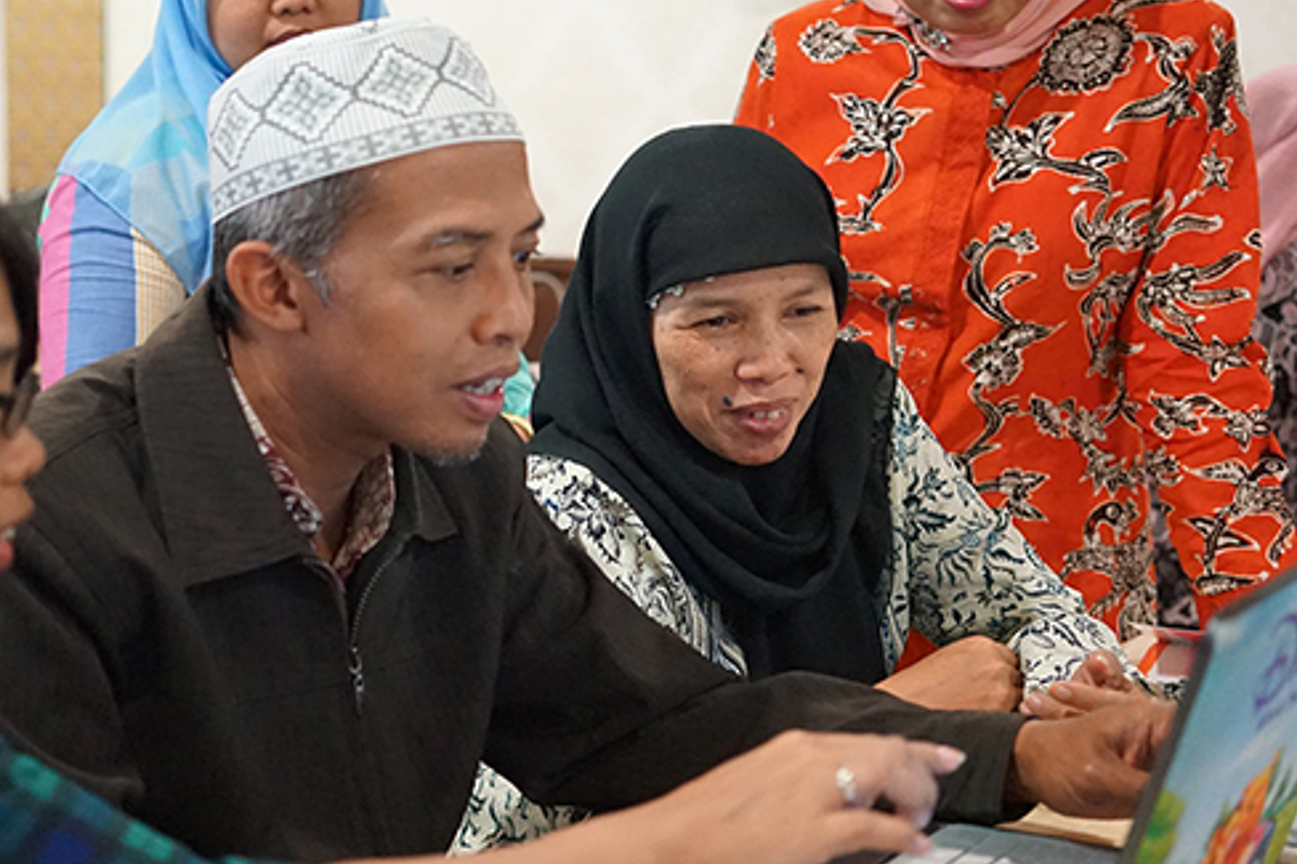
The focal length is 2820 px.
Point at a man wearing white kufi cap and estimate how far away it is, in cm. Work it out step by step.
Location: (378, 522)
Opposite edges: (134, 352), (1122, 809)
Size in pixels = √((1122 − 134)² + (809 − 352)²) = 1089 px
Real size ≈ 67.2 cm
Distance = focal length × real size ÷ size in pixels = 2820 × 67.2 ÷ 1089 = 174.0 cm
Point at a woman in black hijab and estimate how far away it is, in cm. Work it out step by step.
Location: (774, 455)
Opposite edges: (594, 211), (955, 705)
Size in pixels = √((955 − 594)² + (705 − 211)²) = 612 px
Real size ≈ 48.4 cm
Distance = focal length × real size ÷ size in pixels = 2820 × 48.4 ÷ 612 = 223.0 cm
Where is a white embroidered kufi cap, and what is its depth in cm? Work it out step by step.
Location: (346, 107)
Opposite edges: (208, 144), (485, 70)
Size in pixels = √((485 − 208)² + (144 − 70)²) = 287 px
Real size ≈ 17.7 cm
Distance = focal length × real size ÷ size in pixels = 2820 × 17.7 ÷ 287 = 173.9 cm
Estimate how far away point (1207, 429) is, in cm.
248.1
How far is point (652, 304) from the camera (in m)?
2.233
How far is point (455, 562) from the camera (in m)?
1.826
